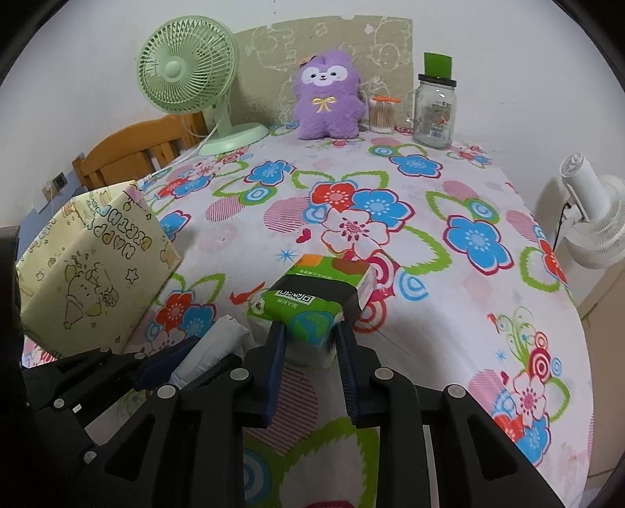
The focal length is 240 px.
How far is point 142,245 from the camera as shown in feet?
0.553

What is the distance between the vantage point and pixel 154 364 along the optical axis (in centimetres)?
10.7

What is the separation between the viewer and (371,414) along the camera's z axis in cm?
6.4

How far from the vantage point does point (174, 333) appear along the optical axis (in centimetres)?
16.5

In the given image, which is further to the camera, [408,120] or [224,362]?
[408,120]

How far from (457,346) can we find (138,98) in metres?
0.976

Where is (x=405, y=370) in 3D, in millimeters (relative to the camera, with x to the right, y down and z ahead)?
(59, 63, 131)

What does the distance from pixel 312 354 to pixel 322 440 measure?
0.052 metres

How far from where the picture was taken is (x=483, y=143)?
41.7cm

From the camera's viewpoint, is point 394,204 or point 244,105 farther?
point 244,105

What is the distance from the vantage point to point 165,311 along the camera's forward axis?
0.180 m

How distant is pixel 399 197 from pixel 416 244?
0.262ft

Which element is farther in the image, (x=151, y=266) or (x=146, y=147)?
(x=146, y=147)

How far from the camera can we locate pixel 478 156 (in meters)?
0.345

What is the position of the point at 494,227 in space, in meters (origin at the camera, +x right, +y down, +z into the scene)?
(0.205, -0.045, 0.208)

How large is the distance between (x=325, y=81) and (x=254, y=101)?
0.238 meters

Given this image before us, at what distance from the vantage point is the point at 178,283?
0.659ft

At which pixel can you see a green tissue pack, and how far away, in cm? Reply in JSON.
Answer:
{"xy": [313, 296], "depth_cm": 13.1}
